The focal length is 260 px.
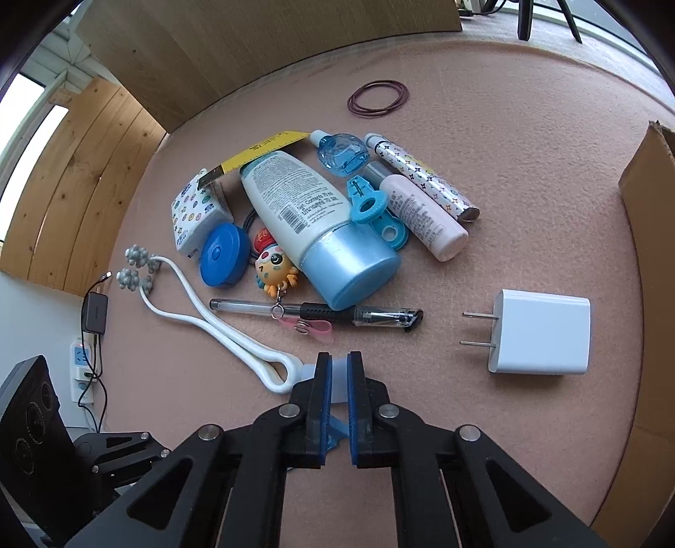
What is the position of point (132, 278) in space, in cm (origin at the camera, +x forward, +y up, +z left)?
(21.2, 1.5, 21.7)

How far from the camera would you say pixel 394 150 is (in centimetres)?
13.0

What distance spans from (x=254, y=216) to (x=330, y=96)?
13.8 centimetres

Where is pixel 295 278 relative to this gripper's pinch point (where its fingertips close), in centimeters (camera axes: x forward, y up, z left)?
(1.8, 4.5, 2.6)

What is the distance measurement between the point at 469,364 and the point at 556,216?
0.097 metres

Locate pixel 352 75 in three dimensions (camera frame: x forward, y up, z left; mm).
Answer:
(193, 217, -14)

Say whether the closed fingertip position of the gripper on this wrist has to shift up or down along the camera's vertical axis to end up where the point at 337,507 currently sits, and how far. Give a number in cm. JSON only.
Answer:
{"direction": "down", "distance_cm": 9.0}

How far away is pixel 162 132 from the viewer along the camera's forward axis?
391 mm

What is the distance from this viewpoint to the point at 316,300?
14.9 centimetres

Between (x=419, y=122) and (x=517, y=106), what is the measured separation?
0.083m

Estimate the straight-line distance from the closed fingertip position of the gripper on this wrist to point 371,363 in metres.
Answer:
0.015

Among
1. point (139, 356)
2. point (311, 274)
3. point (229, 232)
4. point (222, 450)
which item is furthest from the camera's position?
point (139, 356)

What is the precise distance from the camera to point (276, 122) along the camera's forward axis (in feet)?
0.703

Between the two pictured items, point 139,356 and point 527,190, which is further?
point 139,356

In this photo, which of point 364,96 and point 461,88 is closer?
point 461,88

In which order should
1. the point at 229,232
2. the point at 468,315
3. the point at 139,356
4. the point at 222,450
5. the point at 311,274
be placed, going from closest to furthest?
1. the point at 222,450
2. the point at 468,315
3. the point at 311,274
4. the point at 229,232
5. the point at 139,356

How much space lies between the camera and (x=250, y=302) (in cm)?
16.3

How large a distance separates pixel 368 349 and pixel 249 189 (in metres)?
0.128

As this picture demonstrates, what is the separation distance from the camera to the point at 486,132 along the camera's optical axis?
0.128 m

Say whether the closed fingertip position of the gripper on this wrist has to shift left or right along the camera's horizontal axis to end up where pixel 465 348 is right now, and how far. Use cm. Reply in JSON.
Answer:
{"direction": "right", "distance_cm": 6.0}

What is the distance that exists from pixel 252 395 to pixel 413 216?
0.142 m

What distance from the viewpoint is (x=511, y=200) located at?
0.379ft

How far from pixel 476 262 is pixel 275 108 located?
25.5cm

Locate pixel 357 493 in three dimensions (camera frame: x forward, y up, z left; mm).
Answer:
(113, -111, -11)

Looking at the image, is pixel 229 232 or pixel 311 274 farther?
pixel 229 232

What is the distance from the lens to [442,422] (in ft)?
0.353

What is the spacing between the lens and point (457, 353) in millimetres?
113
